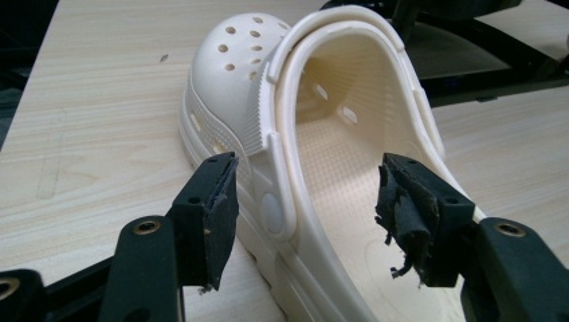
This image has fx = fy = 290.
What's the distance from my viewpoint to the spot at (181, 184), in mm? Looking through the camera, the spot at (181, 184) is about 189 mm away.
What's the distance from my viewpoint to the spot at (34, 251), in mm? Looking through the camera, the spot at (34, 251) is about 151 mm away.
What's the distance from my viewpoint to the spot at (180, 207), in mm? Looking through the camera, the spot at (180, 207) is about 68 mm away.
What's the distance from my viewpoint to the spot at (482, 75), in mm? Looking through the camera, the spot at (482, 75) is about 301 mm away.
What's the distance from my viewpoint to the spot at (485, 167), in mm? Looking through the camera, the spot at (485, 167) is about 226 mm away.
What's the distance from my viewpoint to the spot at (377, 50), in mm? Looking through the camera, the spot at (377, 50) is about 149 mm away.
